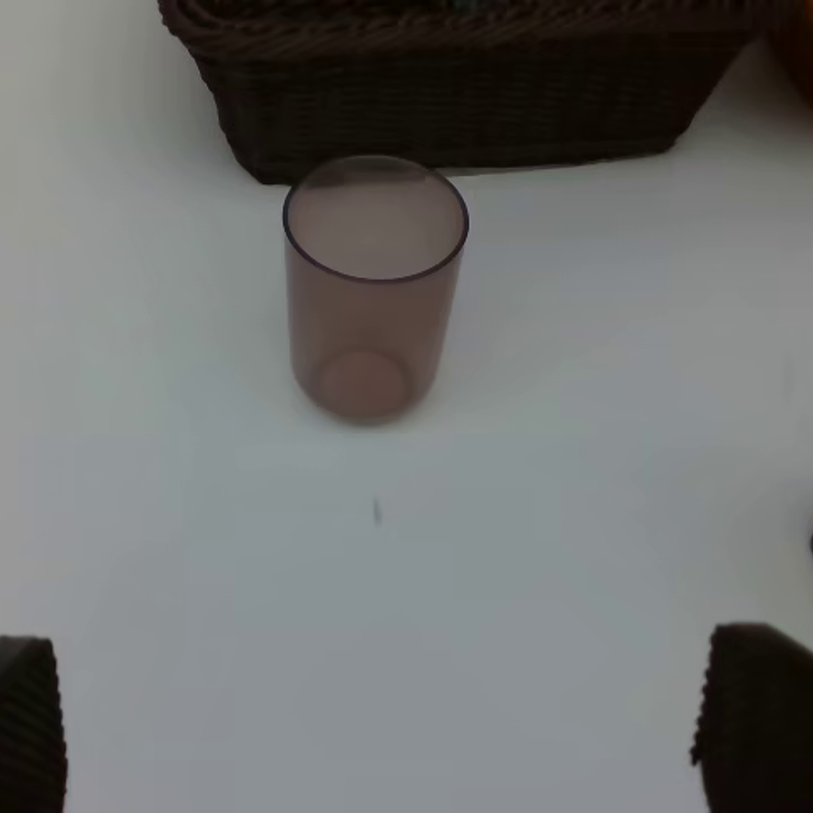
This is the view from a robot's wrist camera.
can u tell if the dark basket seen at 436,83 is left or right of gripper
Looks like right.

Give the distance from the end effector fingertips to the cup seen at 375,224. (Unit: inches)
It's 11.6 inches.

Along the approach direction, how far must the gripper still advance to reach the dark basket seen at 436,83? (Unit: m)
0.394 meters ahead.

